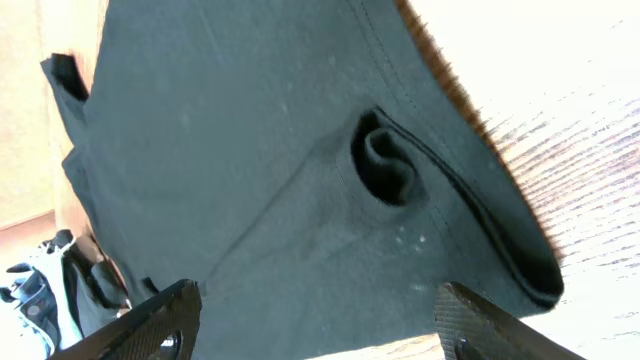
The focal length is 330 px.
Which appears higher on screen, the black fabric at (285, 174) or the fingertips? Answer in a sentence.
The black fabric at (285, 174) is higher in the image.
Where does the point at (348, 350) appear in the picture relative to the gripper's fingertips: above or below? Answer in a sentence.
The point at (348, 350) appears below the gripper's fingertips in the picture.
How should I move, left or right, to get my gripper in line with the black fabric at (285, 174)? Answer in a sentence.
From the hand's current position, the black fabric at (285, 174) is to the left.
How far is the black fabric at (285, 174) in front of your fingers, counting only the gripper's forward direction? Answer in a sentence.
Depth-wise, along the approach, the black fabric at (285, 174) lies in front of the fingers by 12.1 centimeters.
